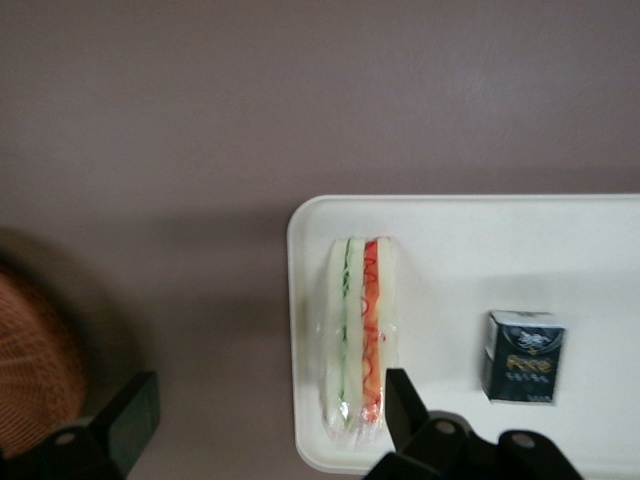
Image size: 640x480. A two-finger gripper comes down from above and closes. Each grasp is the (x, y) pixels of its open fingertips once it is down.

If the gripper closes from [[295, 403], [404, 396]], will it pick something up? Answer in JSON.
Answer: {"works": true}

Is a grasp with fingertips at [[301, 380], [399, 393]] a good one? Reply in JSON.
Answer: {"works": true}

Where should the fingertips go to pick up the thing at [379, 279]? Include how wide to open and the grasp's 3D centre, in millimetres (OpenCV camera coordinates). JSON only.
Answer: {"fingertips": [[305, 379], [394, 387]], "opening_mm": 69, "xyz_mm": [21, 108, 302]}

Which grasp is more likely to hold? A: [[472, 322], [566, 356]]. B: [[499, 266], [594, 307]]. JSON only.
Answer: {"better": "A", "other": "misses"}

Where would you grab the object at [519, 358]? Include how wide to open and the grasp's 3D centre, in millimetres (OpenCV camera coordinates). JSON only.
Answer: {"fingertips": [[472, 334], [562, 372]], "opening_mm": 86, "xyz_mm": [168, 94, 332]}

